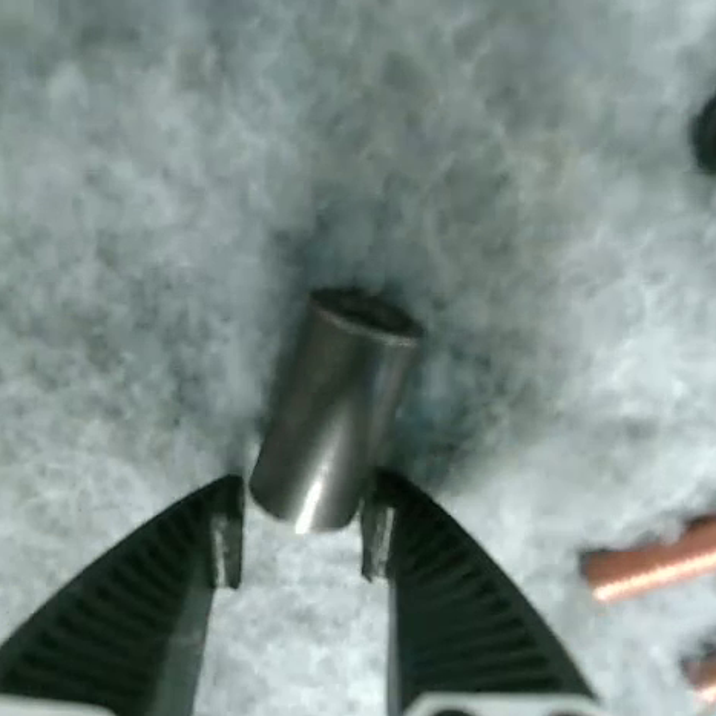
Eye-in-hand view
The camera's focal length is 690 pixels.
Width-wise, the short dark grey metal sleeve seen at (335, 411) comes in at 1.8 cm.
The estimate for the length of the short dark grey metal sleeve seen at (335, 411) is 3.7 cm.
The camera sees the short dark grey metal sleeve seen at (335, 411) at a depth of 10.0 cm.
